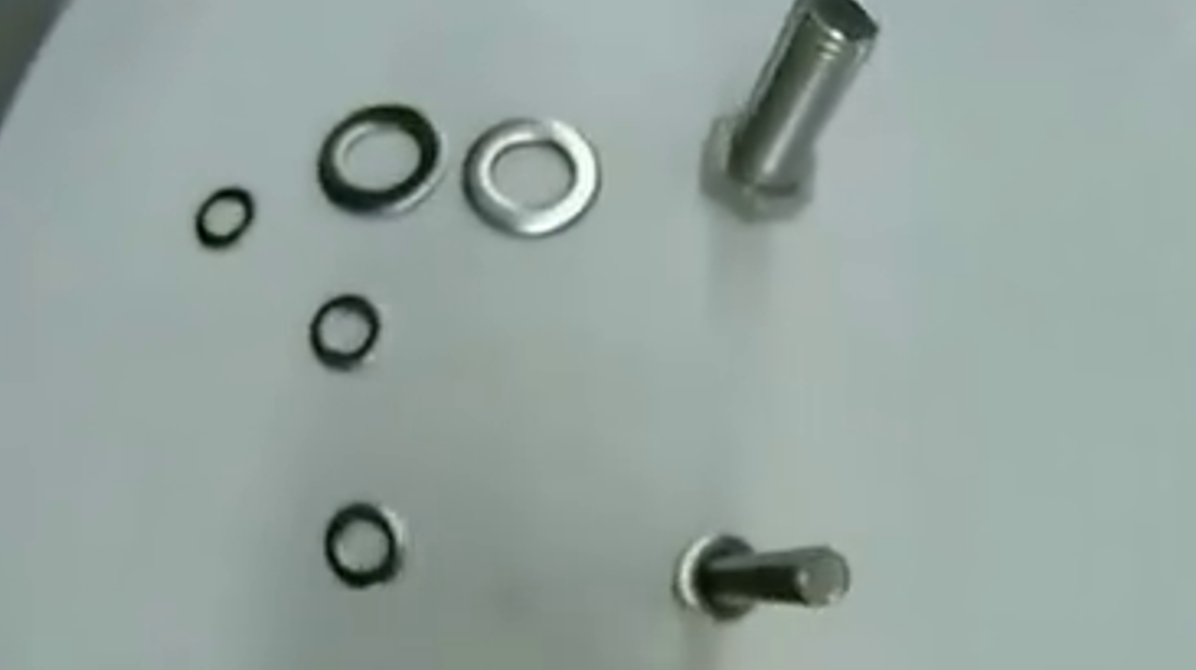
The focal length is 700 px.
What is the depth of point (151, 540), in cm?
14.4
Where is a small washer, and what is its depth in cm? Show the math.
Pixel: (364, 514)
Opposite edges: (364, 504), (364, 586)
Apparent size = 586 - 504 = 82 px
True size ≈ 1.8 cm
Depth = focal length · true size / apparent size = 700 · 1.8 / 82 = 15.4 cm
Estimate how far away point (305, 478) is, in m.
0.151
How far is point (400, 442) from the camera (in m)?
0.154
